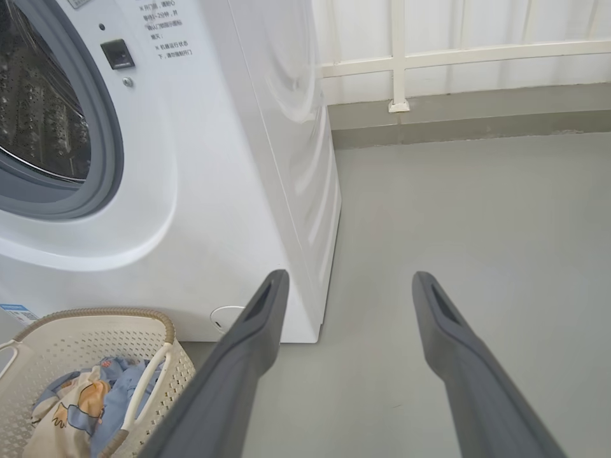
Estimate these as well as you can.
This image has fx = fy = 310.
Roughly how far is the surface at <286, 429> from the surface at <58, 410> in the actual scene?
0.317 m
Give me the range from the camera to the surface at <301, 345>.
0.534 m
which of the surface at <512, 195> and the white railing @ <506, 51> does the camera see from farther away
the white railing @ <506, 51>
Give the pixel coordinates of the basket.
<79, 337>
